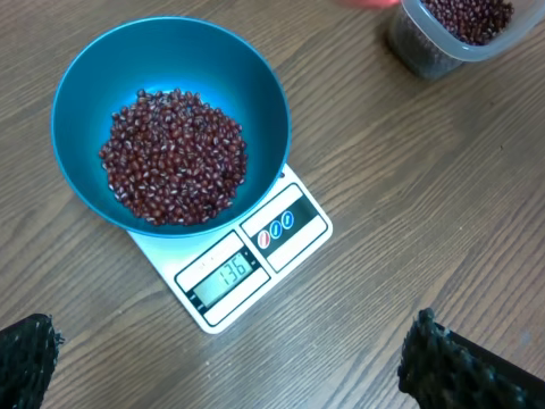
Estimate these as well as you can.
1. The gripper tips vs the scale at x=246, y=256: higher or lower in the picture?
The gripper tips are lower in the picture.
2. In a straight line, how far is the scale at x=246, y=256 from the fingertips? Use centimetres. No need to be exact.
That's about 23 centimetres.
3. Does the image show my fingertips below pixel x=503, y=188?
Yes.
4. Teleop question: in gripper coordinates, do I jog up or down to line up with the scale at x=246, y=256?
Go down.
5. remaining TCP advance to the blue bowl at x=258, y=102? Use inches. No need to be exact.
Approximately 9 inches.
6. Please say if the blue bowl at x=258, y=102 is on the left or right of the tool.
From what I can see, right.
